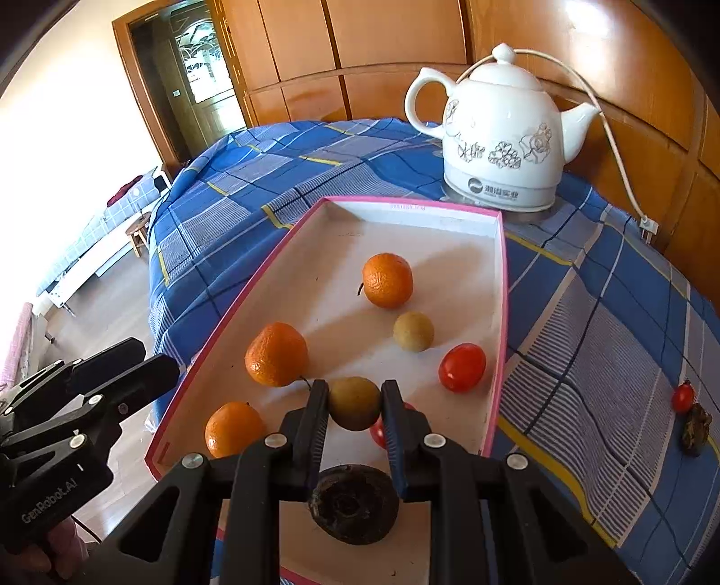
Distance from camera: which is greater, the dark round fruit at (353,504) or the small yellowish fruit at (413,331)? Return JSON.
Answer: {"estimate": "small yellowish fruit"}
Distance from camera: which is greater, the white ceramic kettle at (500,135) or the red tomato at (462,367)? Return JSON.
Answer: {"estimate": "white ceramic kettle"}
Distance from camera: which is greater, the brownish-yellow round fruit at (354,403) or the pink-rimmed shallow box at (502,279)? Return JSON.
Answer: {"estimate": "pink-rimmed shallow box"}
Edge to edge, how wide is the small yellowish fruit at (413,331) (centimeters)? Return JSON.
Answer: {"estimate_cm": 2.6}
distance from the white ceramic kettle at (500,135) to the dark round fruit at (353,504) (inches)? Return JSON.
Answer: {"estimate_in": 12.0}
